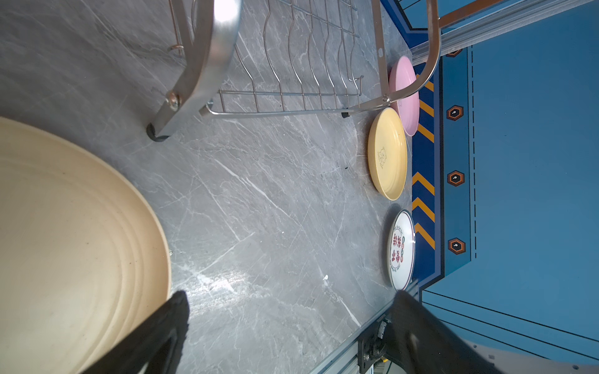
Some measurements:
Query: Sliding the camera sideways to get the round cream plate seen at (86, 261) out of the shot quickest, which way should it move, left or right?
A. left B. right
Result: B
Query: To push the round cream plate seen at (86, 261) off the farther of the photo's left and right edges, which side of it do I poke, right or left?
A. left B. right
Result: A
